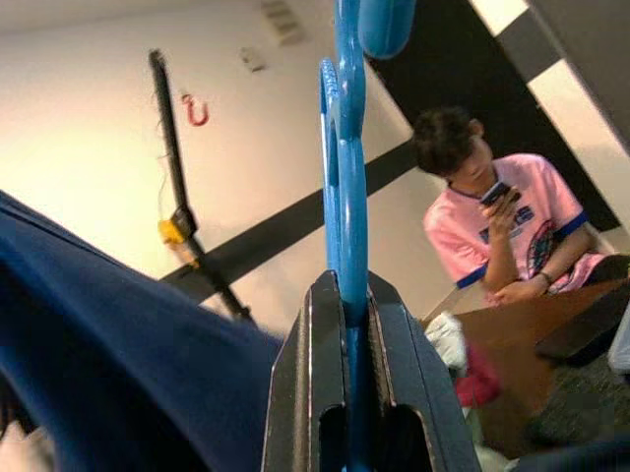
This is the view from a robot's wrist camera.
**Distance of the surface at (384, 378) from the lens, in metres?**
Maybe 0.069 metres.

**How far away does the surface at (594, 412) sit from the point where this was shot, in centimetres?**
Roughly 37.5 centimetres.

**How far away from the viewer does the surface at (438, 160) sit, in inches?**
It's about 41.0 inches away.

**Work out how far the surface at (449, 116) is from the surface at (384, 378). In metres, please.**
That's roughly 1.054 metres.

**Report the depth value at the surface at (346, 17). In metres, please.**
Roughly 0.086 metres from the viewpoint.

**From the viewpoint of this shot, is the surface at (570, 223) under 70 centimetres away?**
No

